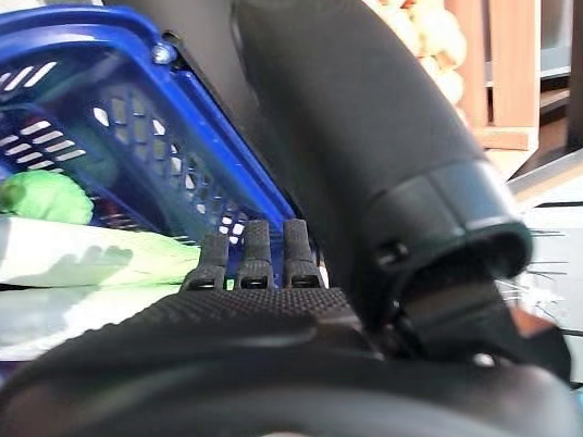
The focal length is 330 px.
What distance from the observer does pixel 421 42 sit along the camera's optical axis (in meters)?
0.43

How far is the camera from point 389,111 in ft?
0.20

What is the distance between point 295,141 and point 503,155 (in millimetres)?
560

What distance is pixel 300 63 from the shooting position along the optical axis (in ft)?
0.23

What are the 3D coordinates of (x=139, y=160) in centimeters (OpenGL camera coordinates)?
(-17.2, 6.6, -37.1)

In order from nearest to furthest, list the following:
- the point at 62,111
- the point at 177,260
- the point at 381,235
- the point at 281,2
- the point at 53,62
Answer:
the point at 381,235 < the point at 281,2 < the point at 53,62 < the point at 62,111 < the point at 177,260

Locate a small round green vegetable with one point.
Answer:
(44,196)

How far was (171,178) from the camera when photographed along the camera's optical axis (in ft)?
1.28

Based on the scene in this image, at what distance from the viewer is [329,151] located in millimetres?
63

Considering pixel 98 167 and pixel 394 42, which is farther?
pixel 98 167

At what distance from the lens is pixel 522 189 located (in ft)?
1.58

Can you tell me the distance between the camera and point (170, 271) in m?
0.43

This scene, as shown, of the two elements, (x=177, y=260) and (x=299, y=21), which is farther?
(x=177, y=260)

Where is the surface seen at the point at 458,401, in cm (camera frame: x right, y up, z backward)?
(2.4, -2.6, -4.9)

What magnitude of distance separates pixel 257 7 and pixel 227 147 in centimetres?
27.8

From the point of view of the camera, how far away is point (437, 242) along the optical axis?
52mm

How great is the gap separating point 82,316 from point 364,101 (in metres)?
0.38

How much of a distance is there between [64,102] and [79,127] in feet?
0.12
